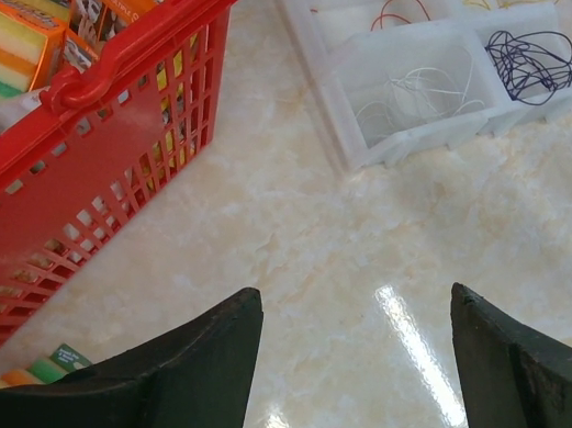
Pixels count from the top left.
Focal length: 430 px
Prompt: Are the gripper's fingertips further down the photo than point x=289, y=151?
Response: Yes.

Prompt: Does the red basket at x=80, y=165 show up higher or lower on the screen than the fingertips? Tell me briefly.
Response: In the image, the red basket at x=80, y=165 appears higher than the fingertips.

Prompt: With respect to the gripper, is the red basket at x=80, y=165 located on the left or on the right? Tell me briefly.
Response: From what I can see, left.

